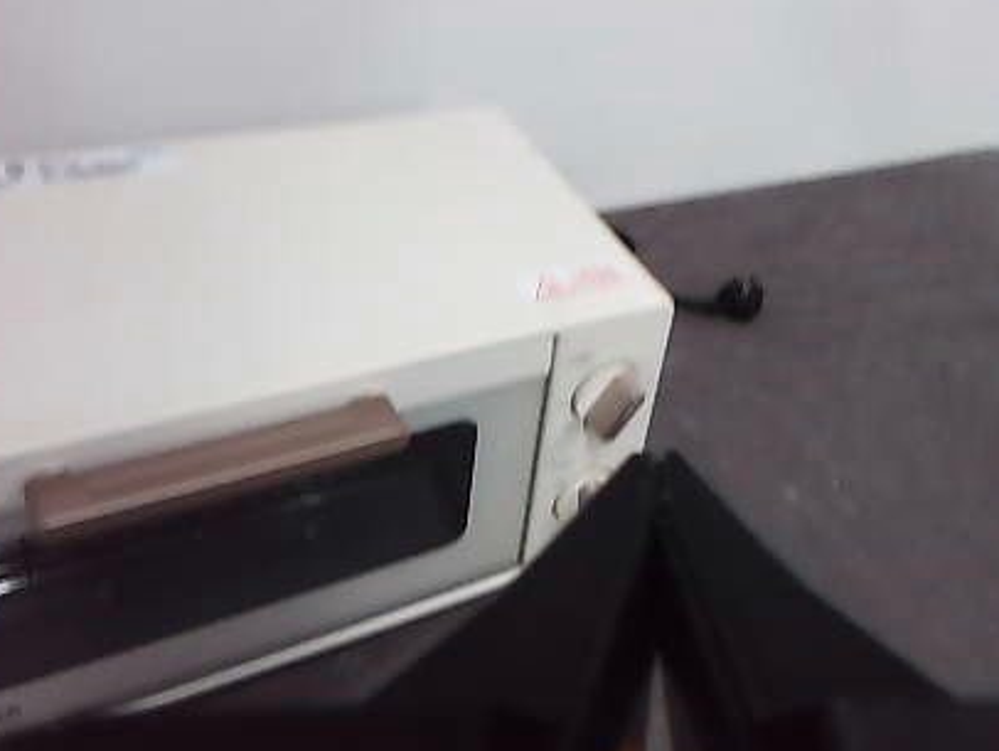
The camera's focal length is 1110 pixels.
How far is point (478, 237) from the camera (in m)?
0.551
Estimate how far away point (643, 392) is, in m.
0.544
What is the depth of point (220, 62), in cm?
74.5
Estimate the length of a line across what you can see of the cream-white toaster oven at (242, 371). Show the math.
Physical span ≈ 26.4 cm
Endpoints: (218, 138), (273, 663)
Apparent span = √((273 - 218)² + (663 - 138)²) = 528 px
